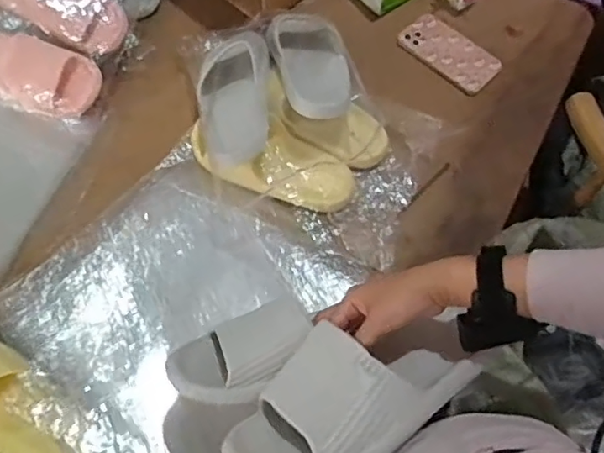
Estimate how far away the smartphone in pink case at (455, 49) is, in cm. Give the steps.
Edge pixels: (409, 24), (489, 82)
Actual size: about 15.6 cm
Size in pixels = sqrt((489 - 409)^2 + (82 - 24)^2) = 99 px
Focal length: about 540 px
Depth = focal length * actual size / size in pixels = 540 * 15.6 / 99 = 85.1 cm
